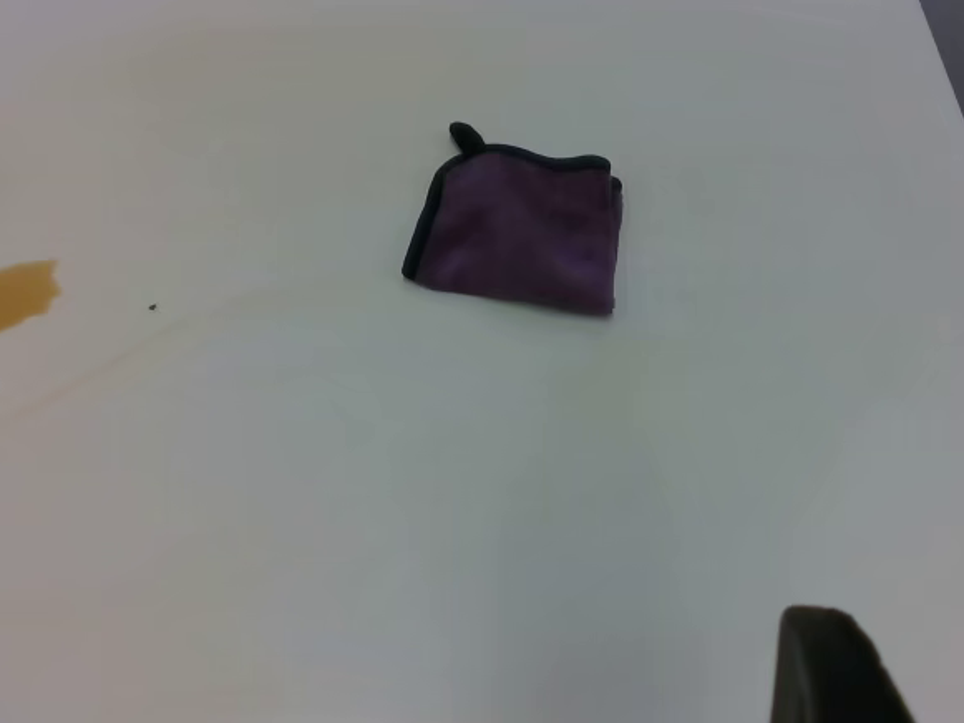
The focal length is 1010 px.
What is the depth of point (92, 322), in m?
0.567
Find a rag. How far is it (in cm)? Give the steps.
Position in the image: (516, 234)
Opposite edges: (425, 201), (618, 248)
Size in pixels = sqrt((618 - 425)^2 + (248 - 201)^2) = 199 px
Real size: about 11.9 cm
Distance from the camera = focal length * real size / size in pixels = 1010 * 11.9 / 199 = 60.4 cm
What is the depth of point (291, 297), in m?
0.583
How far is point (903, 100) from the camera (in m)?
0.696
